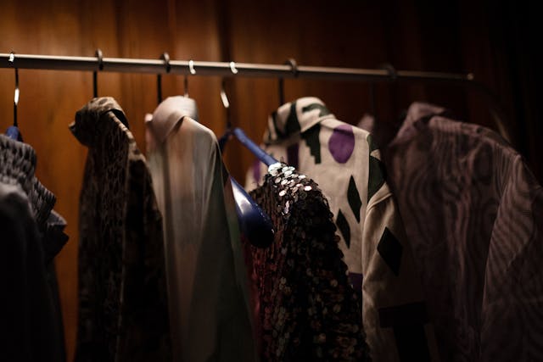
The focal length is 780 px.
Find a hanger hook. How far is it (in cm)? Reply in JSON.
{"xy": [16, 91], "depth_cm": 115.4}
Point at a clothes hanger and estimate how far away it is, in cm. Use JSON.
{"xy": [244, 201], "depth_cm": 100.4}
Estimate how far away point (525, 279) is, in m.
1.079
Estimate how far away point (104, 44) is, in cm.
141.8
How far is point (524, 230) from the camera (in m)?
1.083
